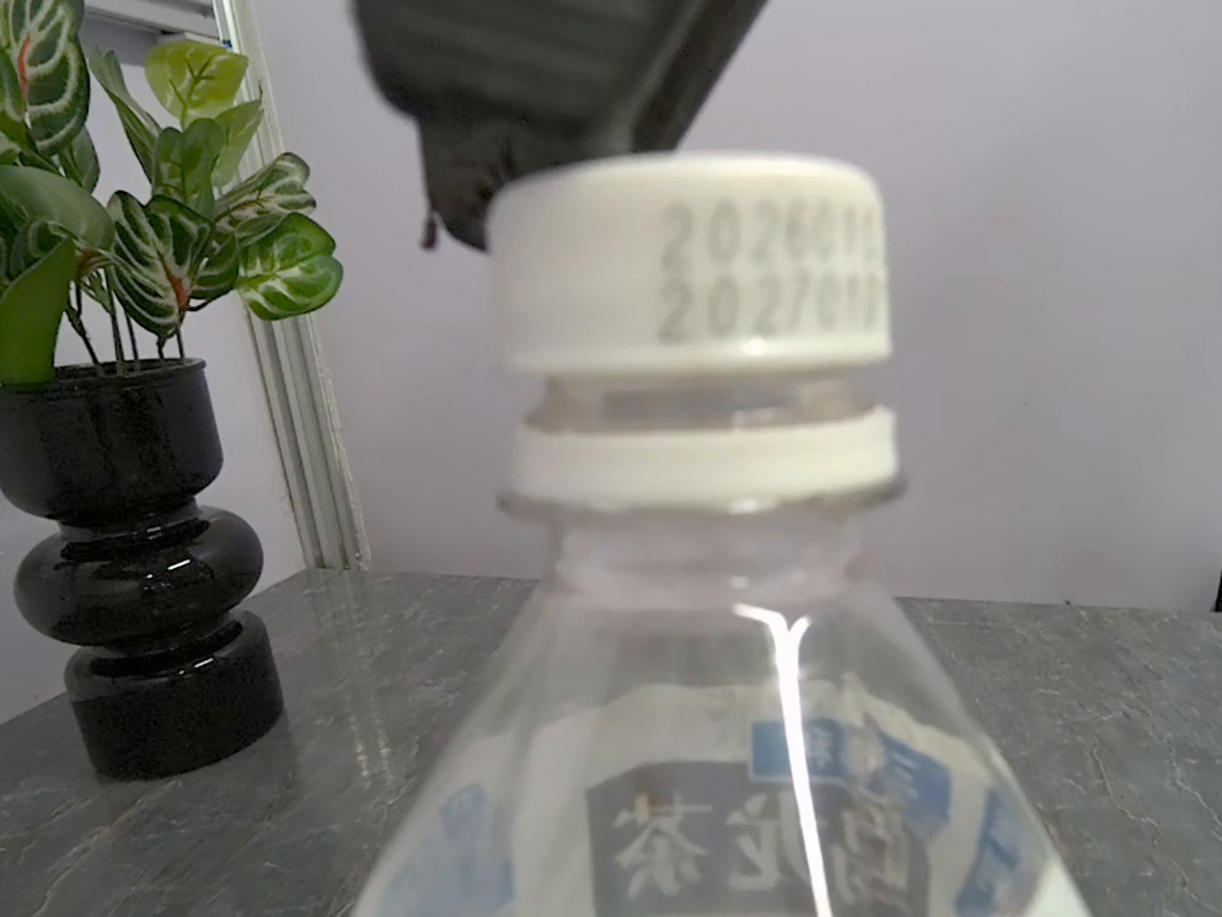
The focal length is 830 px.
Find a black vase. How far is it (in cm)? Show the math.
Pixel: (106, 454)
Edges: (93, 370), (182, 770)
Size in pixels = sqrt((182 - 93)**2 + (770 - 370)**2) = 410 px
Physical size ~ 18.0 cm
Distance = focal length * physical size / size in pixels = 830 * 18.0 / 410 = 36.4 cm
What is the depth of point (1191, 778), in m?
0.358
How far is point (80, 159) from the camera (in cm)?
33.0
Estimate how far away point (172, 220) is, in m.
0.342
